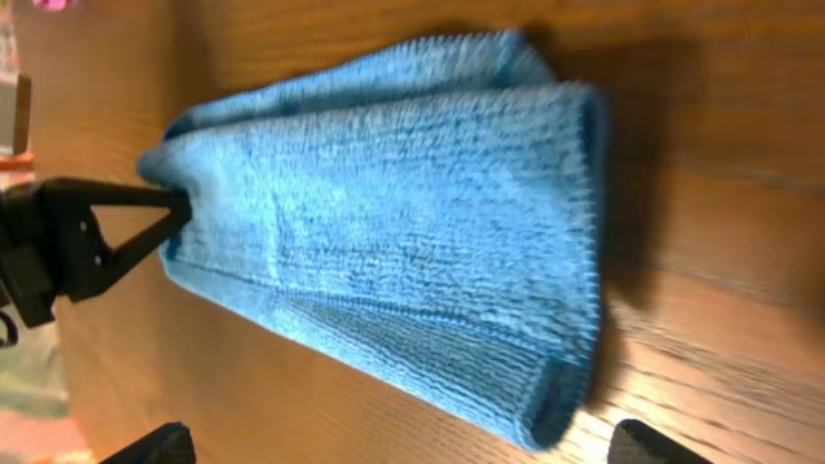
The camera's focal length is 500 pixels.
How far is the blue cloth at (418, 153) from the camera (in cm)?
18.2
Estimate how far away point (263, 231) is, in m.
0.241
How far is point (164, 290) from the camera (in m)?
0.407
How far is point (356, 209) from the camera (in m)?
0.186
